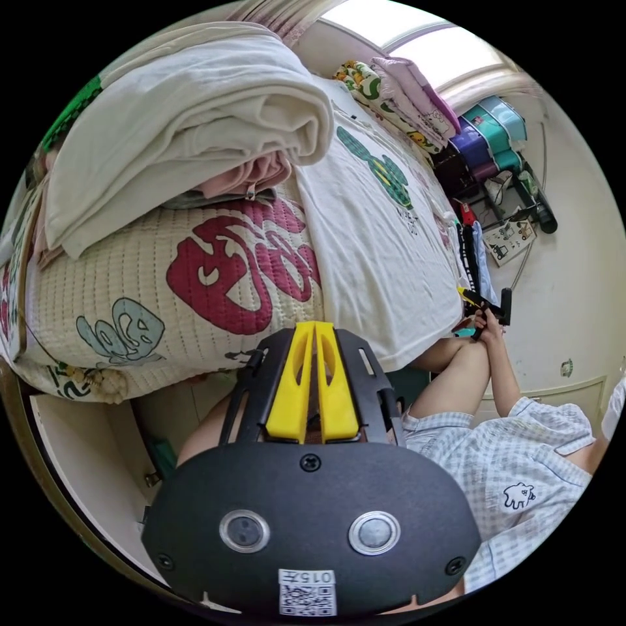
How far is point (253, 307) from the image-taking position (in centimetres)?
16.6

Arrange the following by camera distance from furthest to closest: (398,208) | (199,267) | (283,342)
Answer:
(398,208), (199,267), (283,342)

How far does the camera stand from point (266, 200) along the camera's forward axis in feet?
0.646

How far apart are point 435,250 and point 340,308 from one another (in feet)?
1.475

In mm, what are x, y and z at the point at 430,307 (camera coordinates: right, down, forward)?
(253, -24, 352)

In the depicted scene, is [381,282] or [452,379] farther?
[452,379]

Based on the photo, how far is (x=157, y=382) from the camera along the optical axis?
190 mm

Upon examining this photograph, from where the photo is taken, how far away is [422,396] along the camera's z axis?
0.481 m

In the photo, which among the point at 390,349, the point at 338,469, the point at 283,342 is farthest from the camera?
the point at 390,349

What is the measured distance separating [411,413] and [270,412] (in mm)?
565

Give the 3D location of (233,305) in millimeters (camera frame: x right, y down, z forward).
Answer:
(-72, -12, 155)

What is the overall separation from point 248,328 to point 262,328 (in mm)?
14

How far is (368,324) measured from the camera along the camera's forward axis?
0.238 metres

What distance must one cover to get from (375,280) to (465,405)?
1.545 feet

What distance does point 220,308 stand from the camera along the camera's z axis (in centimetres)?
14.8

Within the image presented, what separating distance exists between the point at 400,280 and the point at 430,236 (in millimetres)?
307

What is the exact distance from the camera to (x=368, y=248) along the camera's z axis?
26.1 centimetres

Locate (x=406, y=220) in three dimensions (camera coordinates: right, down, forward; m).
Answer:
(0.223, -0.237, 0.369)

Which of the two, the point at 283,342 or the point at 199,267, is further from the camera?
the point at 199,267

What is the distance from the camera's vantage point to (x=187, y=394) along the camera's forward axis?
1.604 feet

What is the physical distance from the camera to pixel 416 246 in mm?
369

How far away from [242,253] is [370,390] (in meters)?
0.157

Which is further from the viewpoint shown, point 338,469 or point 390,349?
point 390,349
